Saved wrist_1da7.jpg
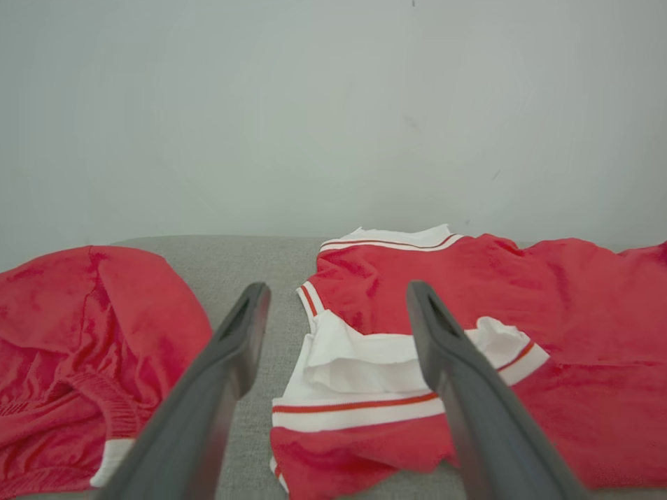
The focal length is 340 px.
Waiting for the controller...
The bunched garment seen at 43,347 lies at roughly 22.4 centimetres from the camera.
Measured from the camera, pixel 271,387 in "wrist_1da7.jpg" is 20.9 centimetres away.
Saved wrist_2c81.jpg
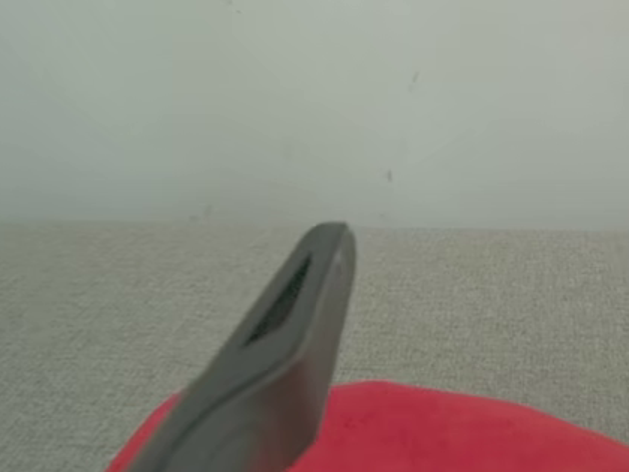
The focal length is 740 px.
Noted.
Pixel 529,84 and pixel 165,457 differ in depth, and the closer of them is pixel 165,457.
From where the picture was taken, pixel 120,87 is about 70.0 centimetres away.
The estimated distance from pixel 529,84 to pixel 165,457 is 56.8 centimetres.
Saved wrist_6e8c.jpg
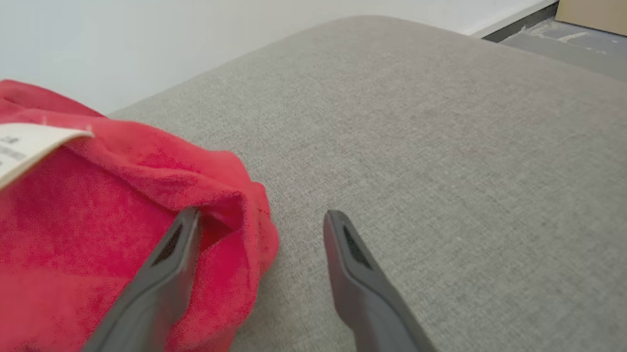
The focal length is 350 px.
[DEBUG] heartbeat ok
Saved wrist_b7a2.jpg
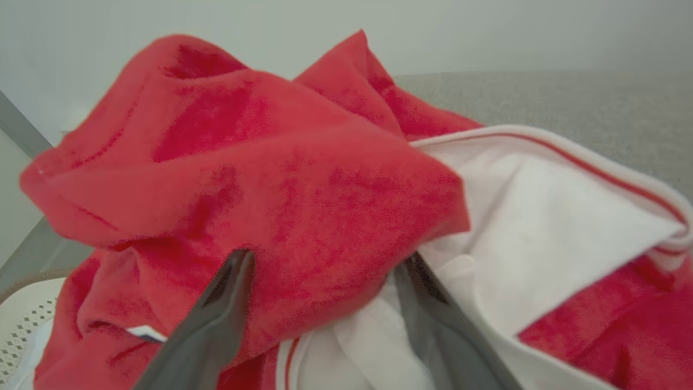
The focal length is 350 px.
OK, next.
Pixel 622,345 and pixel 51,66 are 85.7 centimetres apart.
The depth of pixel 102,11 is 51.5 centimetres.
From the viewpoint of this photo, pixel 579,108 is 20.5 centimetres away.
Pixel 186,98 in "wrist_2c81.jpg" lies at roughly 68.8 centimetres from the camera.
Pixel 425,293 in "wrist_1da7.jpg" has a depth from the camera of 9.7 centimetres.
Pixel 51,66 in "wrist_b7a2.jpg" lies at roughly 61.0 centimetres from the camera.
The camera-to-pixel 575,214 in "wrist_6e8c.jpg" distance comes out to 16.1 centimetres.
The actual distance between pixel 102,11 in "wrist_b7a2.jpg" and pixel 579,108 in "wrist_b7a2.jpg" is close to 63.7 centimetres.
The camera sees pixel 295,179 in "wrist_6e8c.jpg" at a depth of 18.9 centimetres.
